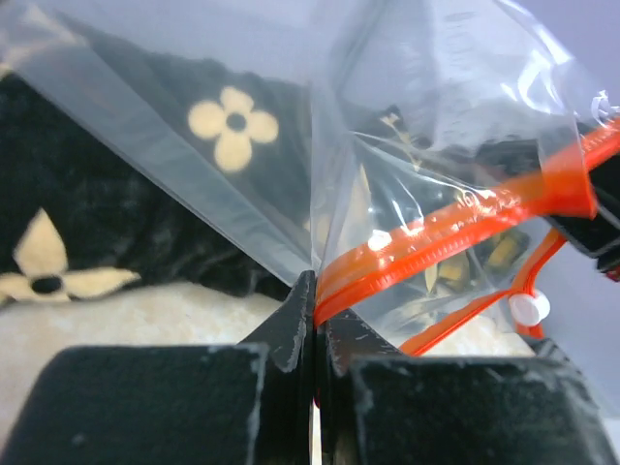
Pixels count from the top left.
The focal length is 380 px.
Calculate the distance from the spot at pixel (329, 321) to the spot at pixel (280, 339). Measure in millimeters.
Somewhere around 16 mm.
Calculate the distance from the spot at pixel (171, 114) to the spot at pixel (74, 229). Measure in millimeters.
Somewhere around 147 mm.
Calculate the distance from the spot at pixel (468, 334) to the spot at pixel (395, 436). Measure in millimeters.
Somewhere around 708 mm.
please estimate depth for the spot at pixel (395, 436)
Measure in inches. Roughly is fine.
It's about 1 in away.
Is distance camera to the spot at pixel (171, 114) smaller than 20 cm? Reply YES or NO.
NO
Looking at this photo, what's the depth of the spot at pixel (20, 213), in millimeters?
Close to 333 mm.
